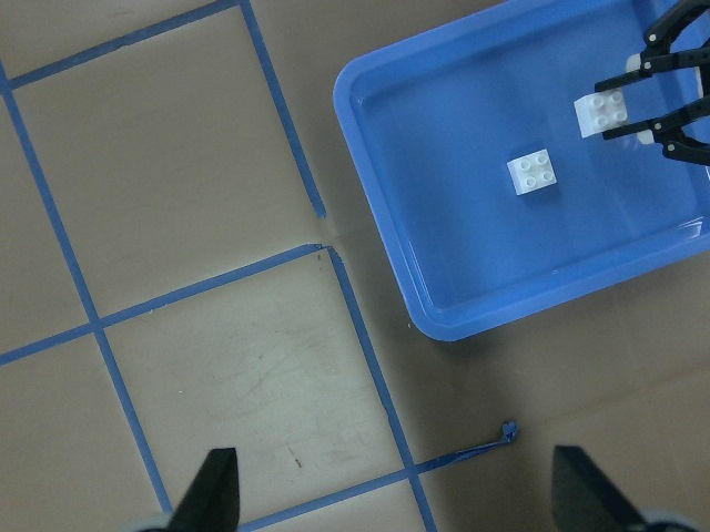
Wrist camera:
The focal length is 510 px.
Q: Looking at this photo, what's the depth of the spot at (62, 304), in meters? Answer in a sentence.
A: In camera coordinates, the spot at (62, 304) has a depth of 0.498 m.
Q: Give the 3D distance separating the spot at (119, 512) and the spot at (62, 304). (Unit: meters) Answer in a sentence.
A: Between the spot at (119, 512) and the spot at (62, 304), the distance is 0.214 m.
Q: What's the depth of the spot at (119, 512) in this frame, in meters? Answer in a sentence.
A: The range from the camera to the spot at (119, 512) is 0.510 m.
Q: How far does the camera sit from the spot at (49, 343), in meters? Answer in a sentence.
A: In camera coordinates, the spot at (49, 343) has a depth of 0.500 m.
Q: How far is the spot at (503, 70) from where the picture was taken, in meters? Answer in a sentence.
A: The camera sees the spot at (503, 70) at a depth of 0.478 m.
